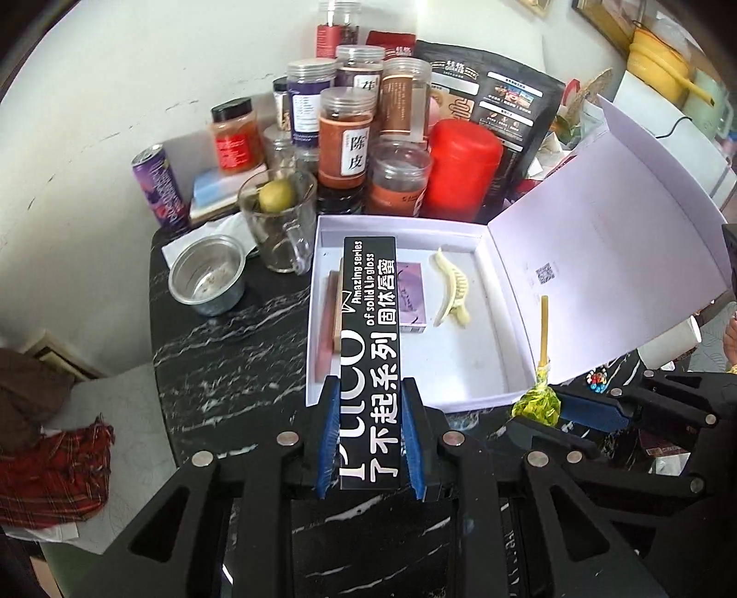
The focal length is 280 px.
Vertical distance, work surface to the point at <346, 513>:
0 millimeters.
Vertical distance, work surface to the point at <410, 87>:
204 millimeters.
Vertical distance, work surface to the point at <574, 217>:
153 millimeters.
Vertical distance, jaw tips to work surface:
154 millimeters.
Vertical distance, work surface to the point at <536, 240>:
106 millimeters.
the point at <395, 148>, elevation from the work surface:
129 millimeters.
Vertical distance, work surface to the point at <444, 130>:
149 millimeters.
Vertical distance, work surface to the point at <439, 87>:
185 millimeters.
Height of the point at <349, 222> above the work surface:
49 millimeters.
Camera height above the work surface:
285 millimeters.
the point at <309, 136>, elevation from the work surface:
129 millimeters.
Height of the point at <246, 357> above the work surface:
0 millimeters.
